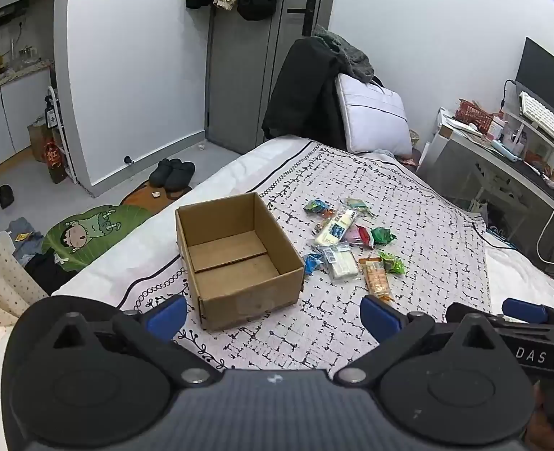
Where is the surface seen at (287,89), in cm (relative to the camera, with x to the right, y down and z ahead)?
(3.5, -43.9, 78.7)

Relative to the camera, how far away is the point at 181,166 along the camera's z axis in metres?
1.392

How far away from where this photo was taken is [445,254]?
1.742ft

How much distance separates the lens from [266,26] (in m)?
1.138

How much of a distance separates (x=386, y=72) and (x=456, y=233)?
79.6cm

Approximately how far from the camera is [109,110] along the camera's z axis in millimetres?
1069

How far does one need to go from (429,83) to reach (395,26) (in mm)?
292

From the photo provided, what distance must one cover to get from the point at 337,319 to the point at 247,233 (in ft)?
0.787

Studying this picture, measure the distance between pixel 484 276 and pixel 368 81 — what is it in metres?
0.746

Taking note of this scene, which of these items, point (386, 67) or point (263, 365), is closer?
point (263, 365)

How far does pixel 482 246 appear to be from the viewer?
0.578 metres

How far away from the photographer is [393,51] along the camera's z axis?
2.980 ft

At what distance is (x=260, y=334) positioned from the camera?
1.242 feet

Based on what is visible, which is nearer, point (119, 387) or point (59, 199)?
point (119, 387)

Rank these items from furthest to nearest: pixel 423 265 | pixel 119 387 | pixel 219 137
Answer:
pixel 219 137
pixel 423 265
pixel 119 387

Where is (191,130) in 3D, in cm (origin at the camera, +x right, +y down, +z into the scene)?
(-57.1, -63.7, 166.0)

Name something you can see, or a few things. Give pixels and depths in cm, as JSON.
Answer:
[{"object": "patterned blanket", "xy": [439, 245], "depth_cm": 55.3}]

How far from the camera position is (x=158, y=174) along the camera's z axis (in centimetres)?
131.6
